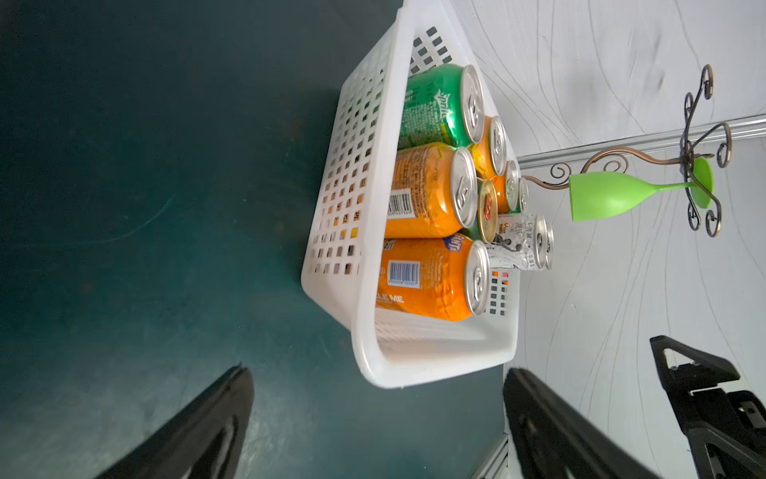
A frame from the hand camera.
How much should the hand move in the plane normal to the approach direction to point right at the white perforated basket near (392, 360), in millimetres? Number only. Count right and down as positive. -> (7, 35)
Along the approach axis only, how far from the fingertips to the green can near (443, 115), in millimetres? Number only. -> 144
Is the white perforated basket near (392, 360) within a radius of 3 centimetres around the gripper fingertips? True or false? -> false
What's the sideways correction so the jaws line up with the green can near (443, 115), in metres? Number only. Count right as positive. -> 0.046
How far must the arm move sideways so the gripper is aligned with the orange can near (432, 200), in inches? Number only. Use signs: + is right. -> 1.4
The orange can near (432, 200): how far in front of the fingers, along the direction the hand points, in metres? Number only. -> 0.101
